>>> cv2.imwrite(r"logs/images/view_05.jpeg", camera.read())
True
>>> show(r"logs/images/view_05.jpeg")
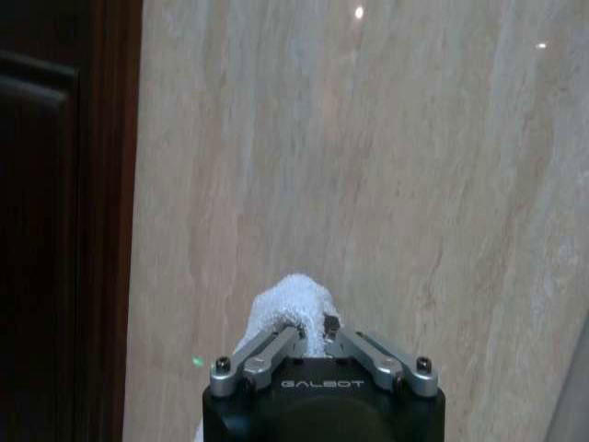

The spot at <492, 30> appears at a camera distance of 10.3 inches.
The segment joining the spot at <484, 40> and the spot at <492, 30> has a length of 0.3 inches.
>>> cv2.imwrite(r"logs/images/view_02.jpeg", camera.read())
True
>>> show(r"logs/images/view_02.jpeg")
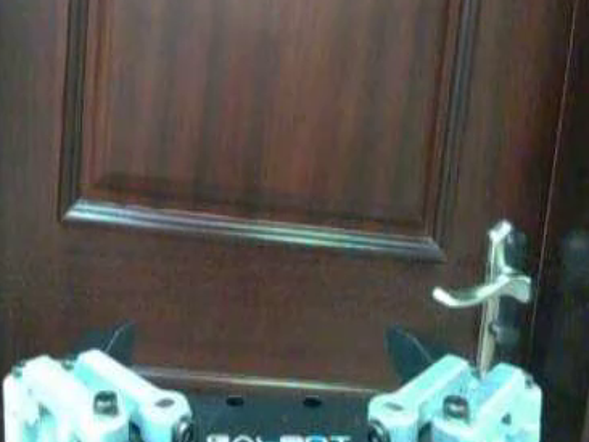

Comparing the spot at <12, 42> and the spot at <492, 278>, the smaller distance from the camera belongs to the spot at <12, 42>.
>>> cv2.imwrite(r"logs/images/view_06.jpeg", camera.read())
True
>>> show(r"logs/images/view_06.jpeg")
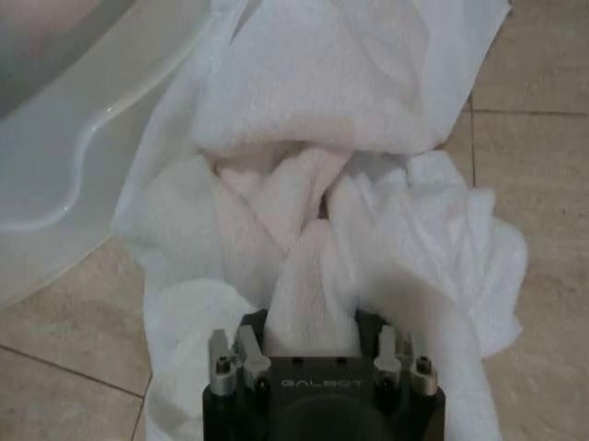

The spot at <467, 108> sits 17.8 inches from the camera.
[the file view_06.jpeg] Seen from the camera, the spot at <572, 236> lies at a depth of 14.8 inches.
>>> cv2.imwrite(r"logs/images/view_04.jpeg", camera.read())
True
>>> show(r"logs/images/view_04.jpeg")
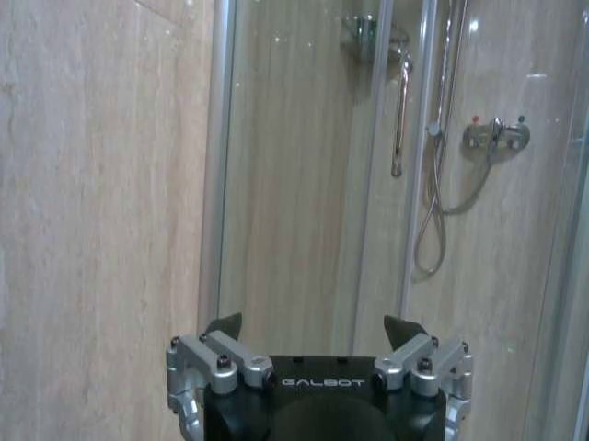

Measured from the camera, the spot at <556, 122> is 41.3 inches away.
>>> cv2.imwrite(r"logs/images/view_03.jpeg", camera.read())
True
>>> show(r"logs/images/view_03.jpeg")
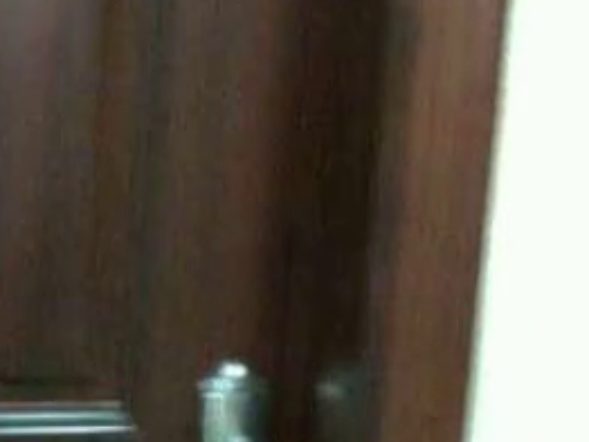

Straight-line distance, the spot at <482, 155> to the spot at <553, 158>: 7.8 inches.
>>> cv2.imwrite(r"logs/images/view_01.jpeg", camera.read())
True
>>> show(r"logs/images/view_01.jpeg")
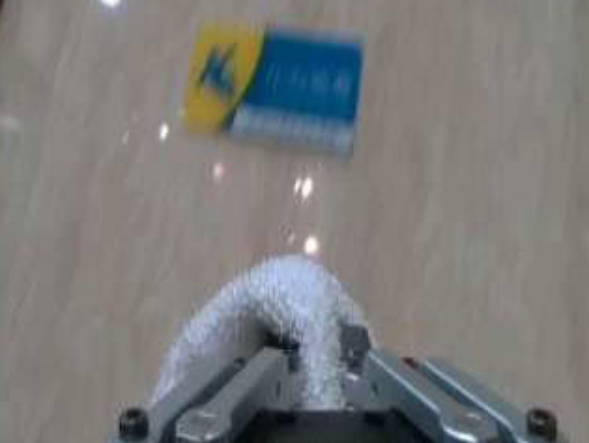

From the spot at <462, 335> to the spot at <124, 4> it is 11.9 inches.
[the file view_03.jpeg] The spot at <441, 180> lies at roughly 19.2 inches from the camera.
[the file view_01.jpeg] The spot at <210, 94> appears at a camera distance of 17.1 inches.
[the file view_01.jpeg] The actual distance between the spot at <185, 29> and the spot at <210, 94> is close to 1.8 inches.
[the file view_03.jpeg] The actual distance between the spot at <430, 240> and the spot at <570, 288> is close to 9.9 inches.
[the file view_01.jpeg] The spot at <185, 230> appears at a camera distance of 16.5 inches.
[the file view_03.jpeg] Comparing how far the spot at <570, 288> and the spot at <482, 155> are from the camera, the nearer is the spot at <482, 155>.
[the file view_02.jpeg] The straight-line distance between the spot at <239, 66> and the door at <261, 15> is 1.7 inches.
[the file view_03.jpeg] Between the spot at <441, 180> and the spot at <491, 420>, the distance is 9.1 inches.
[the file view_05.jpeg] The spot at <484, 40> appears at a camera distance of 10.3 inches.
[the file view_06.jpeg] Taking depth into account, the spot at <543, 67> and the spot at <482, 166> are 5.3 inches apart.
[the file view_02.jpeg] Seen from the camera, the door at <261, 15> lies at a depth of 19.9 inches.
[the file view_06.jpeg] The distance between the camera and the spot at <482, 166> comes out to 16.8 inches.
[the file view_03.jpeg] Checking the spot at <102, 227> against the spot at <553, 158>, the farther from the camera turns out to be the spot at <553, 158>.
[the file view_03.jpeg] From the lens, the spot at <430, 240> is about 19.1 inches away.
